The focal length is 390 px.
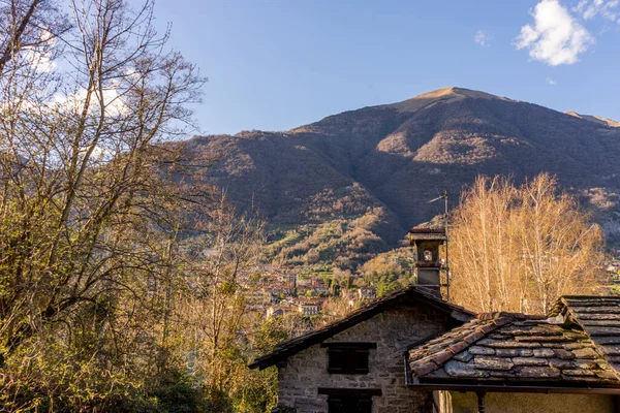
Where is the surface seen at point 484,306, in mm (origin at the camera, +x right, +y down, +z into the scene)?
(8126, 4654, 18422)

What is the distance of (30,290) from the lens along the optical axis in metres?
5.38

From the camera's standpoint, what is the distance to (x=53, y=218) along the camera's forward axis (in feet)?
19.2

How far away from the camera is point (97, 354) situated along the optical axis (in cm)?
736

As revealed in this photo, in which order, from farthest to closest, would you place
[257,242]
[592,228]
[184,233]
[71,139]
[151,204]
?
[592,228] > [257,242] > [184,233] > [151,204] > [71,139]

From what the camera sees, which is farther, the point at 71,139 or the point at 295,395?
the point at 295,395

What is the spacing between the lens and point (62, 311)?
249 inches

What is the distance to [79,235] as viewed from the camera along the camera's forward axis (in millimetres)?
5980

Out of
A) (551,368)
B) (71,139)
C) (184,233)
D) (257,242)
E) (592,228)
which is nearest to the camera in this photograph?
(551,368)

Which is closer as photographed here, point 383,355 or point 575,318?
point 575,318

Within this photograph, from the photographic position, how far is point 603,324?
5.40 metres

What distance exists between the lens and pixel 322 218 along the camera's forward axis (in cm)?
6862

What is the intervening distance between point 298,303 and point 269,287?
36.6 ft

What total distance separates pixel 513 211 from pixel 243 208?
122ft

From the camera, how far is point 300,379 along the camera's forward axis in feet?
27.4

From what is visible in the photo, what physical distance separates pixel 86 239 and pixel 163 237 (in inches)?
87.1

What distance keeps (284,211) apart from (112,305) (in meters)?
60.5

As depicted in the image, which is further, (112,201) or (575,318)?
(112,201)

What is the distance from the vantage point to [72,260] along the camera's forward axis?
5828 mm

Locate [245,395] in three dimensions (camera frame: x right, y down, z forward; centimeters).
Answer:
(-241, 708, 1473)

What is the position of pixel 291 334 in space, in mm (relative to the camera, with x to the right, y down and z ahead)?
(-944, 6663, 20609)

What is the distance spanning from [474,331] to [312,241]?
169ft

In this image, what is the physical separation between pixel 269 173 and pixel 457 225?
54.7 metres
